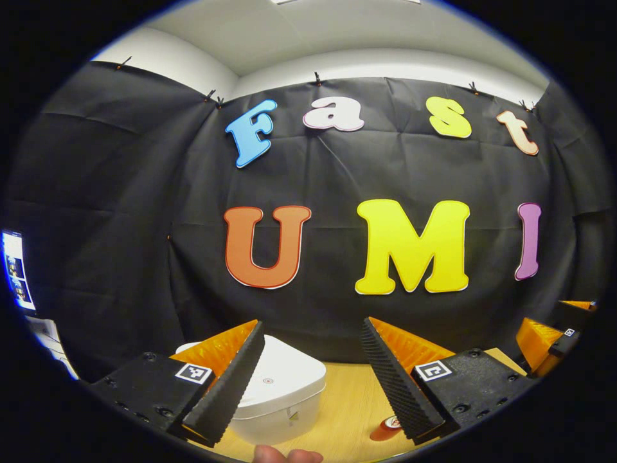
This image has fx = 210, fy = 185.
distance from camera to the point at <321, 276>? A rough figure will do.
approximately 57 cm
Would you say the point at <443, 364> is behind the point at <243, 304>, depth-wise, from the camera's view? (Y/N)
N
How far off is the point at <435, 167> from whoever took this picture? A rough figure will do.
approximately 53 cm
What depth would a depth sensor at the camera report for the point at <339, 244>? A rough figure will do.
approximately 57 cm
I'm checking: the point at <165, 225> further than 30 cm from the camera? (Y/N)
Y
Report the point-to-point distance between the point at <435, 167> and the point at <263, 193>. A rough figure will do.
approximately 58 cm
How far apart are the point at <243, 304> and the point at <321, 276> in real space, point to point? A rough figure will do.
approximately 30 cm
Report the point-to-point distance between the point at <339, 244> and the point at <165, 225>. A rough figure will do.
approximately 69 cm
